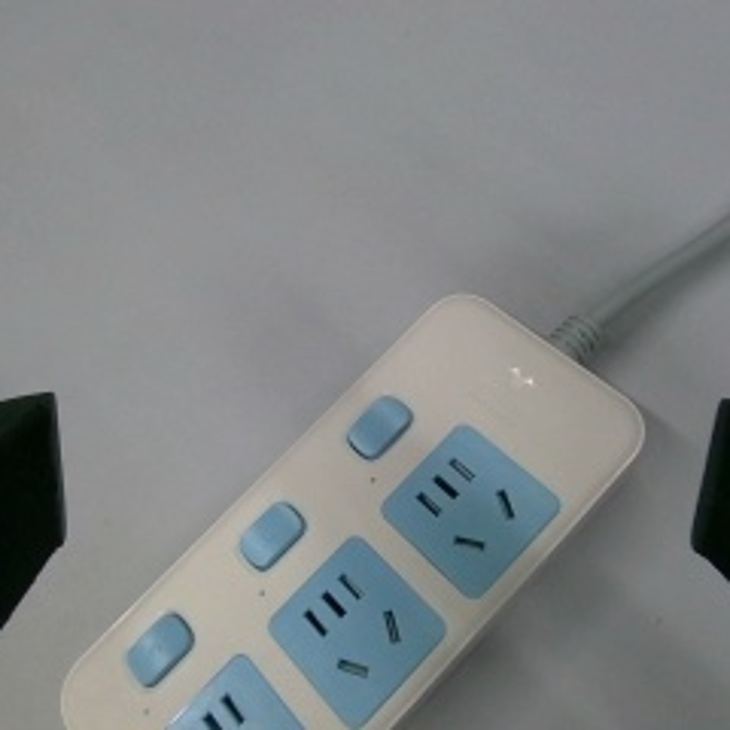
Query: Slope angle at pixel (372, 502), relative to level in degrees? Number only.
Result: 1
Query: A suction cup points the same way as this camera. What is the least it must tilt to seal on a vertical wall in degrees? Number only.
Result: 63
